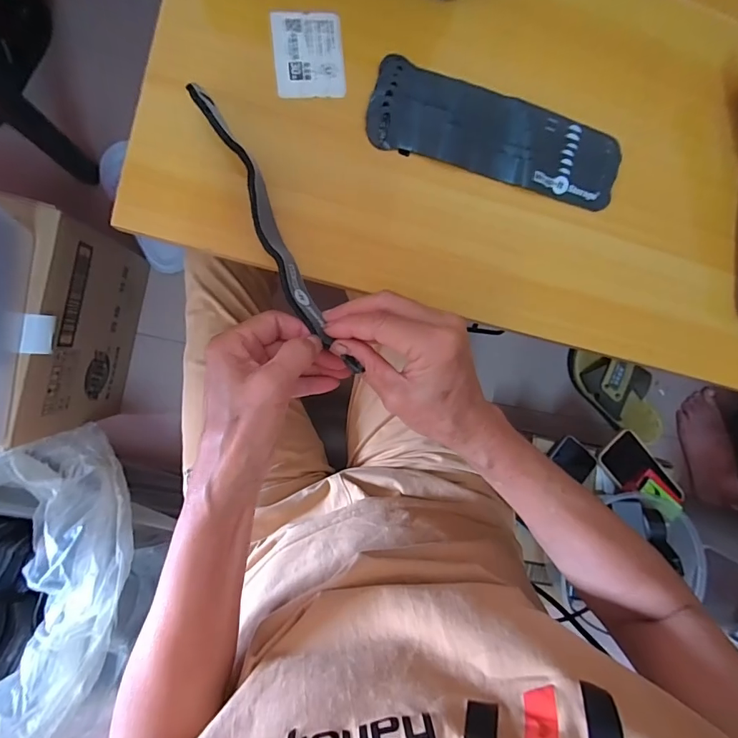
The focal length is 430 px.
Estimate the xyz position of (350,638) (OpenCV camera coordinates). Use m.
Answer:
(-0.012, 0.177, 0.281)

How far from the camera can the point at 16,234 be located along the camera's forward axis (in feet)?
1.481

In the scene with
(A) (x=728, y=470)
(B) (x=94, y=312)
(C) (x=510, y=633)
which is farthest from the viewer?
(A) (x=728, y=470)

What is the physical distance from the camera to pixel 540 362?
2.794ft

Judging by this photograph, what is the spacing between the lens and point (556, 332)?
1.114 feet

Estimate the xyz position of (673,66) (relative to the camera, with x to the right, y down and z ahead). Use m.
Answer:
(0.259, -0.258, 0.365)

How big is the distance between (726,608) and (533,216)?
119.4 cm

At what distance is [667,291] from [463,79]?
244mm

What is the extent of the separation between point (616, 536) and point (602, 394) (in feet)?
2.109

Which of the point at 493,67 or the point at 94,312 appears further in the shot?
the point at 94,312

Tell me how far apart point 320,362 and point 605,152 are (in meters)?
0.283

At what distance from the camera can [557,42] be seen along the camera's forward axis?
0.345 metres

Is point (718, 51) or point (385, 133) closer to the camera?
point (385, 133)

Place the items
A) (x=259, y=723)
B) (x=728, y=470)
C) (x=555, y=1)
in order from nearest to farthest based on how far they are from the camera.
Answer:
(x=259, y=723), (x=555, y=1), (x=728, y=470)

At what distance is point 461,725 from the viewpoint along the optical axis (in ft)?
0.655

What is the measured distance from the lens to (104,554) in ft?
1.551

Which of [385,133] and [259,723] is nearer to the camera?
[259,723]

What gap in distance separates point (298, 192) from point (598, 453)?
2.105 ft

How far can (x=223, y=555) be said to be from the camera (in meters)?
0.261

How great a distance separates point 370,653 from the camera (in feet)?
0.844

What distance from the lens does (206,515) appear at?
0.782ft

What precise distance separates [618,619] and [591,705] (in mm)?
132

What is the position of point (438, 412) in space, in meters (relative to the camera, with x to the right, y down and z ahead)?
(0.042, 0.027, 0.260)
